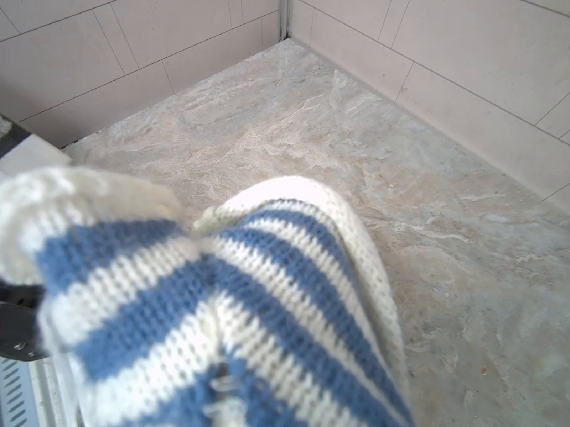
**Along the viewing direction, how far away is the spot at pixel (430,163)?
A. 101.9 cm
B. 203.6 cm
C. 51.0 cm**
C.

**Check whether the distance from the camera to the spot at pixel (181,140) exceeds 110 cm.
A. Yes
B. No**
B.

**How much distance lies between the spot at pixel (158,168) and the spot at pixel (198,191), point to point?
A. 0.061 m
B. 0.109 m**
B.

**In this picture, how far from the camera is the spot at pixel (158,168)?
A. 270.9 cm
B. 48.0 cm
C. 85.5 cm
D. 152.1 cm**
B.

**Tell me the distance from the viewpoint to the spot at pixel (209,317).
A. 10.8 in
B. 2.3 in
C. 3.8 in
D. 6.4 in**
B.

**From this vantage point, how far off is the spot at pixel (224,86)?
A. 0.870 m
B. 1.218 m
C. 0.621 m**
C.

